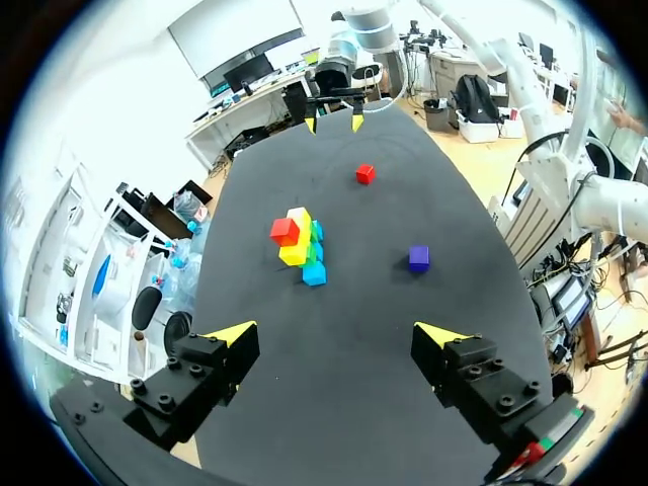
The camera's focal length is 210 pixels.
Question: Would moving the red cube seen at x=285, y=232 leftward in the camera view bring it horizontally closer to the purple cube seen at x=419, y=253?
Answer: no

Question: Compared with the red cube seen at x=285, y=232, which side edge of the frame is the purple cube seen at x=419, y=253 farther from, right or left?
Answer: left

